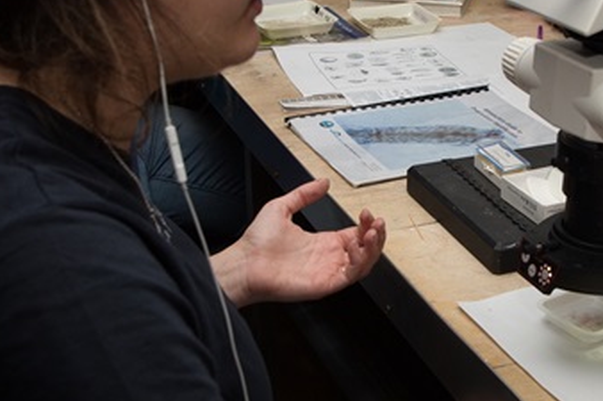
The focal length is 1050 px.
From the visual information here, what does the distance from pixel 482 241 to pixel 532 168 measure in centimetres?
15

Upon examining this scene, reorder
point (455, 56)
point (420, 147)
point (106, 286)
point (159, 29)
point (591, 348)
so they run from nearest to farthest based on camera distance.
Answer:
point (106, 286)
point (159, 29)
point (591, 348)
point (420, 147)
point (455, 56)

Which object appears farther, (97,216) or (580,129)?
(580,129)

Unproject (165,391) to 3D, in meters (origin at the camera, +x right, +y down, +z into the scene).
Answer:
(-0.07, 0.10, 0.58)

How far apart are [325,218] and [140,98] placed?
436 millimetres

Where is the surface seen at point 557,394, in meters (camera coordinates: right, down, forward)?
(0.20, 0.15, 0.80)

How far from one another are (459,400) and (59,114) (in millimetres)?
421

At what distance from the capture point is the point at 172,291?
625 millimetres

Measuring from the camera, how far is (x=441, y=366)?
919mm

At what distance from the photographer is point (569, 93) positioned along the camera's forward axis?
77 cm

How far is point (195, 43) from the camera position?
2.36 feet

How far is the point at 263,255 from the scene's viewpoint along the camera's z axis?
1083 millimetres

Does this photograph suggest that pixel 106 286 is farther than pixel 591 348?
No

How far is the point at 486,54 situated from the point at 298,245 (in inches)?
24.4

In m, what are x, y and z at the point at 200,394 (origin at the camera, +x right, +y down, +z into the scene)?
(-0.05, 0.11, 0.60)

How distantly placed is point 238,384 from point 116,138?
19 centimetres

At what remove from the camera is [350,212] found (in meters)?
1.12

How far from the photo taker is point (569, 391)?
2.65ft

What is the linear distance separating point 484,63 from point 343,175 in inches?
17.4

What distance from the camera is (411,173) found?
114cm

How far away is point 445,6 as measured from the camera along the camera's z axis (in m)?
1.77

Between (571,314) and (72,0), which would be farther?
(571,314)

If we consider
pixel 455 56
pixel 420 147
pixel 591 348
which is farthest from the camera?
pixel 455 56
